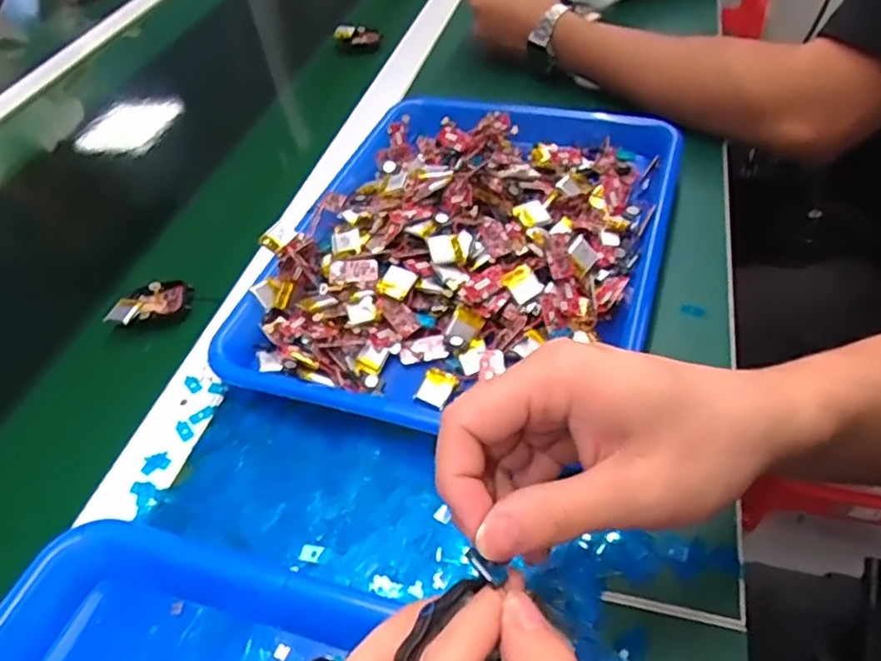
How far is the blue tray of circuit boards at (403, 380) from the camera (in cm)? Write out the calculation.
Endpoints: (214, 335), (648, 335)
True span ≈ 30.7 cm
Span in the image = 648 - 214 = 434 px
Focal length ≈ 650 px
Distance from the camera = focal length × true span / span in the image = 650 × 30.7 / 434 = 46.0 cm
